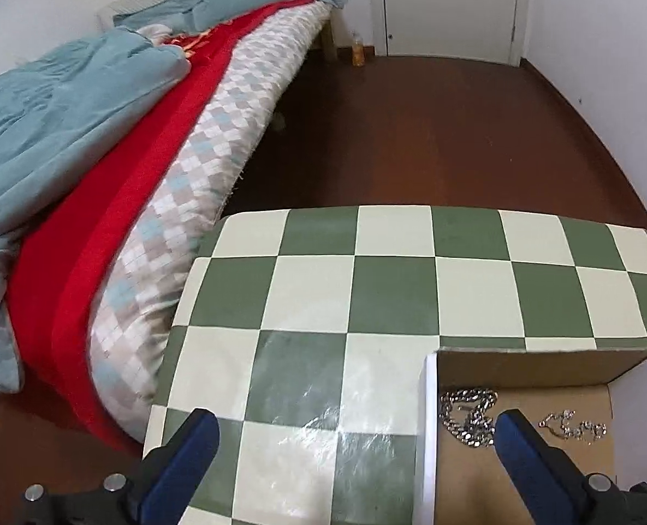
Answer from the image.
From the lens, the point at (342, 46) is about 1755 millimeters away.
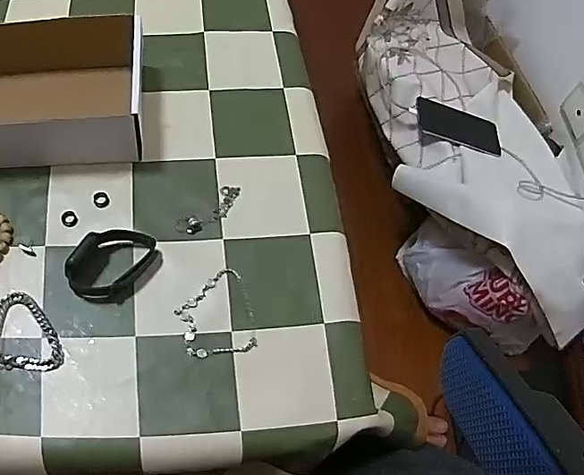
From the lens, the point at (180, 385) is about 400 millimeters away.
